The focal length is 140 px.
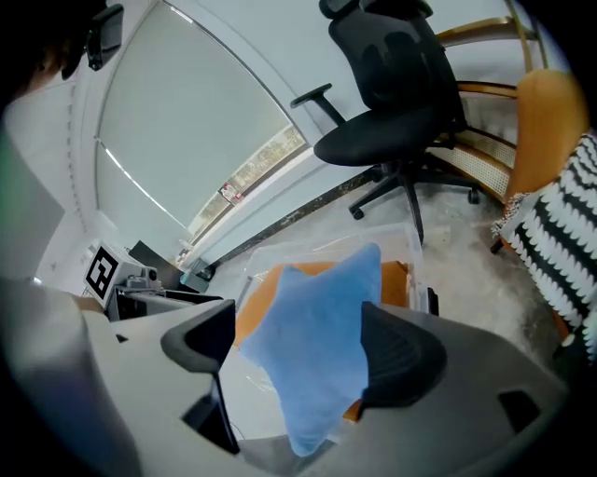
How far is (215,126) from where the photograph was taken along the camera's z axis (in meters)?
0.802

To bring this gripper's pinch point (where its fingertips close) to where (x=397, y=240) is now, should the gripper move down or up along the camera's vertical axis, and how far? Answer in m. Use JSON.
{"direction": "up", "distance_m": 0.044}

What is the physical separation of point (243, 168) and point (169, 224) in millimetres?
1266

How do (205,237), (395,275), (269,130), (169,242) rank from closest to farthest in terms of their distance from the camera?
(395,275)
(269,130)
(205,237)
(169,242)

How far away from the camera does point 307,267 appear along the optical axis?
44.5 centimetres

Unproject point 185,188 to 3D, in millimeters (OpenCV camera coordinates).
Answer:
(-1125, -477, 1139)

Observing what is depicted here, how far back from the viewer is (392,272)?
11.72 inches

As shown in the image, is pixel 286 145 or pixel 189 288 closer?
pixel 286 145

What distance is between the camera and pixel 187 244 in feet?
5.272

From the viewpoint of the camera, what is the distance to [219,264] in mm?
1571

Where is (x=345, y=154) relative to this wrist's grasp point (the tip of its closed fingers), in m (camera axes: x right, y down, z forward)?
(0.151, -0.308, 0.282)

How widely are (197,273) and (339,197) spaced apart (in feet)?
5.656

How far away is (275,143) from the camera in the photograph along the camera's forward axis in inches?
39.69

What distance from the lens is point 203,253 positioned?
1.432 m

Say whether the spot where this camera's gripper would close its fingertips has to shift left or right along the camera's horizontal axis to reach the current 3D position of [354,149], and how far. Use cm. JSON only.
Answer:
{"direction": "right", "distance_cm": 16.5}

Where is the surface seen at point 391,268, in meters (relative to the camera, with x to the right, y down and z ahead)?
(0.225, 0.078, 0.305)

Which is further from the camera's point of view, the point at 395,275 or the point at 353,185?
the point at 353,185

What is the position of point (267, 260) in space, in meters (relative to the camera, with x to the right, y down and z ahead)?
(-0.139, 0.104, 0.609)

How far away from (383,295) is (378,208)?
580 mm

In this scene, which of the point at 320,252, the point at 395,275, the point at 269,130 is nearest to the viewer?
the point at 395,275

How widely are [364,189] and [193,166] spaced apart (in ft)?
4.619

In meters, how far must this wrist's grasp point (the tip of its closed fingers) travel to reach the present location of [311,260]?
0.372

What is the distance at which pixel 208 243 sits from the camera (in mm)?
1321

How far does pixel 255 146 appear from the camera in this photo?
0.929m

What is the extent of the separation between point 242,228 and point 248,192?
354mm

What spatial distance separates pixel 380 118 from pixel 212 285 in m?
1.896

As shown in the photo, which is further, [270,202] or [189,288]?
[189,288]
